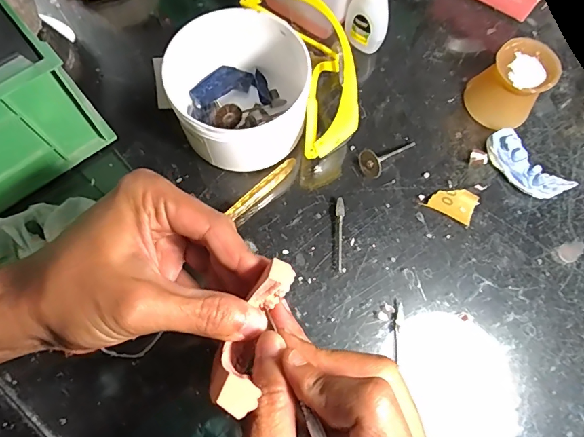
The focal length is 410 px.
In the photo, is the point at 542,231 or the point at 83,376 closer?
the point at 83,376

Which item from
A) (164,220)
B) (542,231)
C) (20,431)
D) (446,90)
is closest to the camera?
(164,220)

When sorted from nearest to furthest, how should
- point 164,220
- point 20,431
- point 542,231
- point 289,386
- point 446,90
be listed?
point 289,386
point 164,220
point 20,431
point 542,231
point 446,90

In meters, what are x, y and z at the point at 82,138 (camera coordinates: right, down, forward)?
(-0.153, -0.058, 0.300)

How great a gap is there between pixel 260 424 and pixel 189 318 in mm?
55

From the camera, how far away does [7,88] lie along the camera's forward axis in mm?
218

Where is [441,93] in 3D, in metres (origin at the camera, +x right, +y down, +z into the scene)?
(0.120, -0.100, 0.328)

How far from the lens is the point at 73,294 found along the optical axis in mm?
180

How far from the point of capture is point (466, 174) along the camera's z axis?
0.308 m

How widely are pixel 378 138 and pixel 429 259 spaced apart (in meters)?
0.099

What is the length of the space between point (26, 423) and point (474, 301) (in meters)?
0.294

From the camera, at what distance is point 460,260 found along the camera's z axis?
28.8 cm

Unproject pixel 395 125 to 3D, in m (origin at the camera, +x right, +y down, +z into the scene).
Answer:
(0.081, -0.072, 0.318)

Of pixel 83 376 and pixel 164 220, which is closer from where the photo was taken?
pixel 164 220

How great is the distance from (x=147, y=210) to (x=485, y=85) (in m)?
0.260

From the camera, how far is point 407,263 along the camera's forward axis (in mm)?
285

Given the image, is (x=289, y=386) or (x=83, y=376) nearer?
(x=289, y=386)

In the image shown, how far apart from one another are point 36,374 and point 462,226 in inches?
11.74

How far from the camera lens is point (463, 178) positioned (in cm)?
30.7

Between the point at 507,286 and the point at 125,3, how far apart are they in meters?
0.380

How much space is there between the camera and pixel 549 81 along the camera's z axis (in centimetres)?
28.4

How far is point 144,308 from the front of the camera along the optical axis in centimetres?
18.1

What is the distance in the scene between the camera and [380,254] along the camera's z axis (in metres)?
0.287
